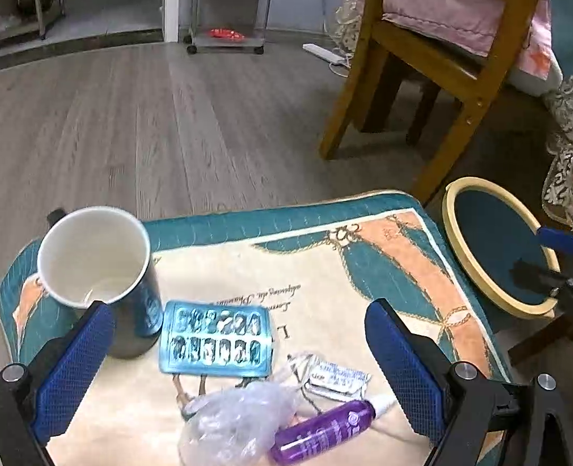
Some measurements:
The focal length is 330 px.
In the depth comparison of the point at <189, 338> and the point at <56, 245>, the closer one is the point at <56, 245>.
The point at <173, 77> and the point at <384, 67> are 73 cm apart.
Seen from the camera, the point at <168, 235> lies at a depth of 33 cm.
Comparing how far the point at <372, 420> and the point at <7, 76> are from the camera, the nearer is the point at <372, 420>.
